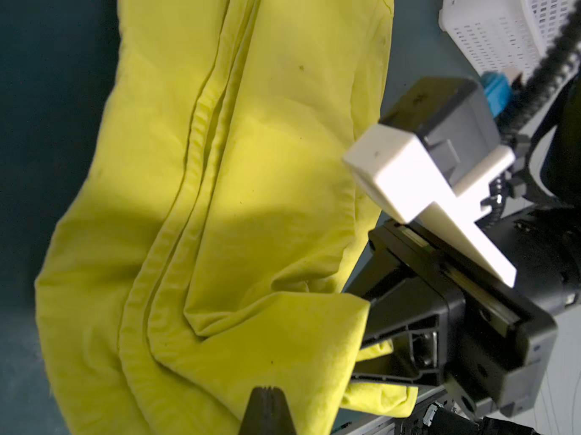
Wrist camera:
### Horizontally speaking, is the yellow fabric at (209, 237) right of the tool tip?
No

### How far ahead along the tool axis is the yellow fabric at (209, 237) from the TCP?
0.108 m

